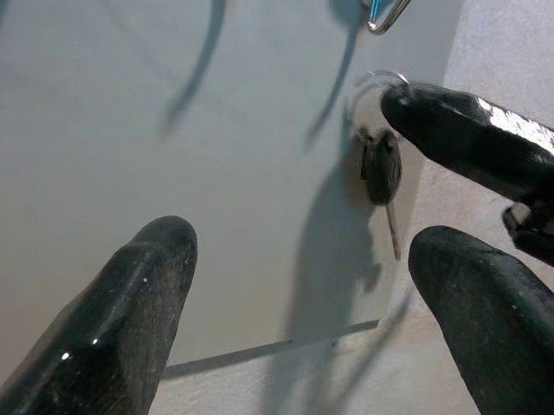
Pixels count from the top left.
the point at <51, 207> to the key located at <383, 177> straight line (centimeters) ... 14.8
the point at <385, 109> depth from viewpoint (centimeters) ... 16.5
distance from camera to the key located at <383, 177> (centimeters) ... 18.4
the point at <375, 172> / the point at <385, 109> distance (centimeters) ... 3.3
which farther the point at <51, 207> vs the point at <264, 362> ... point at <264, 362>
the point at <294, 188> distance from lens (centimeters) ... 16.5
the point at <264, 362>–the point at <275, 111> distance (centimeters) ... 13.7
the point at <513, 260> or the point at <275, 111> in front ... point at <513, 260>
